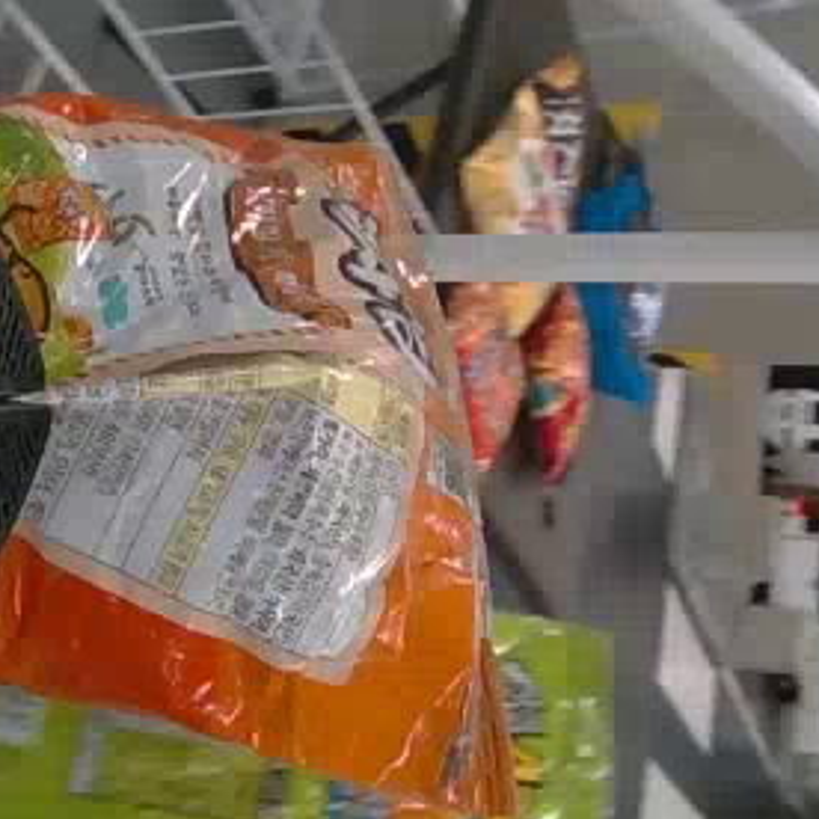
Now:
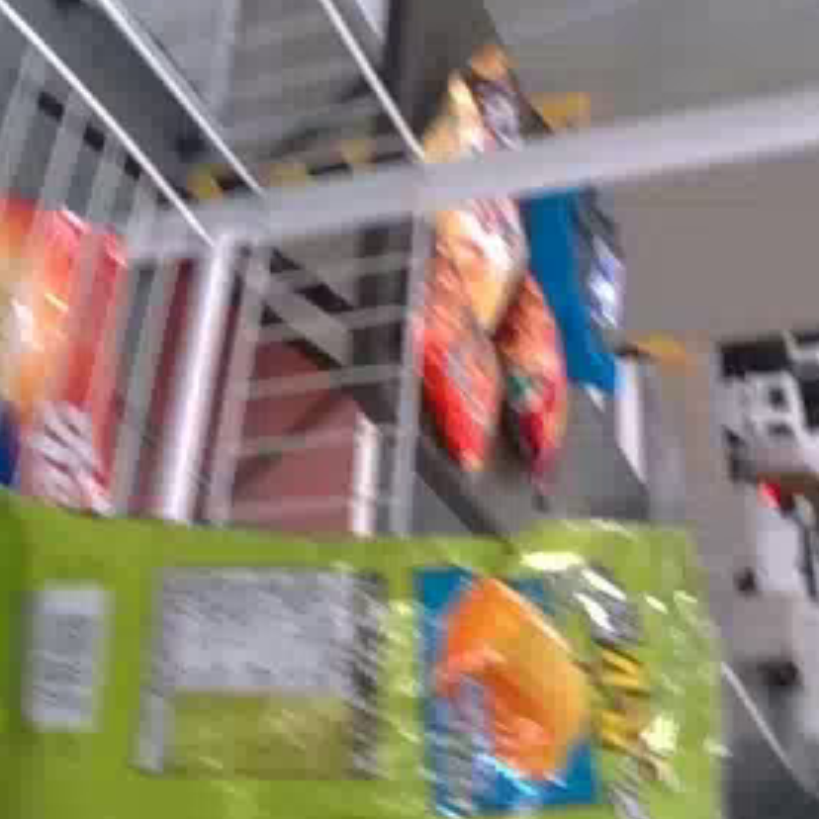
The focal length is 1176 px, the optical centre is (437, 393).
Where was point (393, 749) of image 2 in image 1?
[297, 809]
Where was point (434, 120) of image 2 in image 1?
[497, 127]
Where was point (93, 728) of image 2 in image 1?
[37, 748]
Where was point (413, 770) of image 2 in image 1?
out of view
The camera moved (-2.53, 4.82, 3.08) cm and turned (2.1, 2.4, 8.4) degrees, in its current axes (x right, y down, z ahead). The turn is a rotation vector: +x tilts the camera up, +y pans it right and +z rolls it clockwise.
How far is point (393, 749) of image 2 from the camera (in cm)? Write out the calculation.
In image 1: (297, 809)
Lens distortion: small
Corrected for the turn = (297, 809) rotated by (-2.1, -2.4, -8.4) degrees = (311, 880)
Shift in y = 880 - 749 = 131 px
Pixels from centre = 880 - 393 = 487 px
Depth = (focal length * move down - pixels from centre * move ahead) / shift = (1176 * 4.82 - 487 * 3.08) / 131 = (5668.32 - 1499.96) / 131 = 4168.36 / 131 = 31.8 cm
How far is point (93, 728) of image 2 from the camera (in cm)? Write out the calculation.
In image 1: (37, 748)
Lens distortion: small
Corrected for the turn = (37, 748) rotated by (-2.1, -2.4, -8.4) degrees = (37, 861)
Shift in y = 861 - 728 = 133 px
Pixels from centre = 861 - 393 = 468 px
Depth = (focal length * move down - pixels from centre * move ahead) / shift = (1176 * 4.82 - 468 * 3.08) / 133 = (5668.32 - 1441.44) / 133 = 4226.88 / 133 = 31.8 cm
